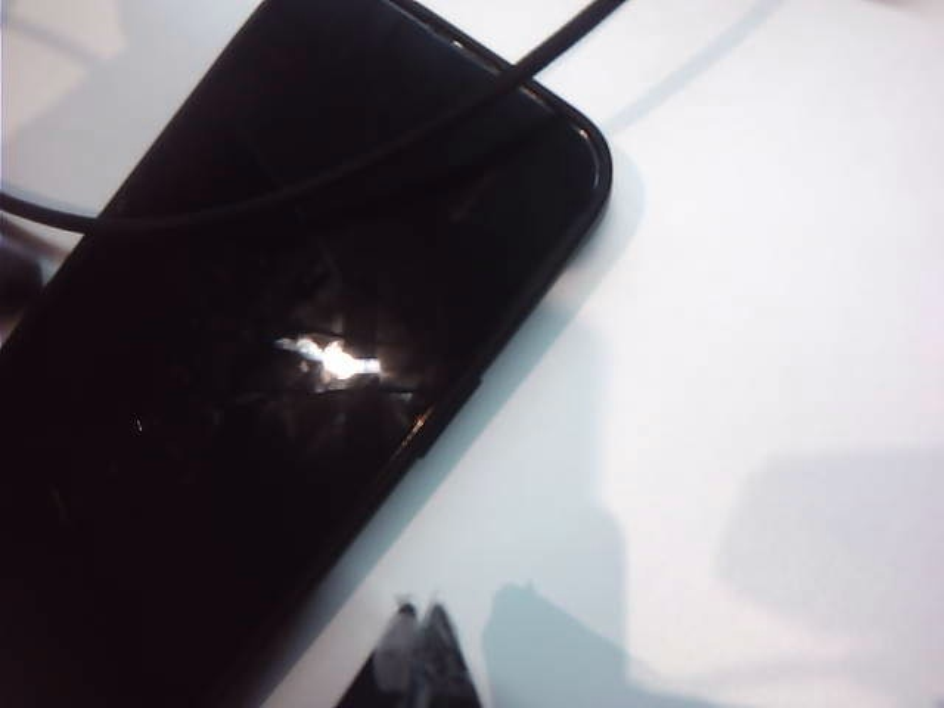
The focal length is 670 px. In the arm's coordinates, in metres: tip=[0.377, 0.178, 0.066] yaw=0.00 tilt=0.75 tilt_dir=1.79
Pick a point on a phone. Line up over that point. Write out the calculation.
Phone: at (221, 391)
Spot straight below the gripper: (467, 579)
Error right in the image ≈ -0.050 m
Error up in the image ≈ 0.035 m
Image right, in the arm's axes = (cos(yaw), sin(yaw)) = (cos(0.00), sin(0.00)) = (1.000, 0.000)
Image up, in the arm's axes = (-sin(yaw), cos(yaw)) = (0.000, 1.000)
Move = error right × image right + error up × image up = -0.050 × (1.000, 0.000) + 0.035 × (0.000, 1.000) = (-0.050, 0.035) m
Target = tip + move = (0.377, 0.178) + (-0.050, 0.035) = (0.327, 0.213) m
Distance to move = √((-0.050)² + 0.035²) = 0.061 m
Lined up before the move (within 0.02 m)? 0.061 ≥ 0.02, so no
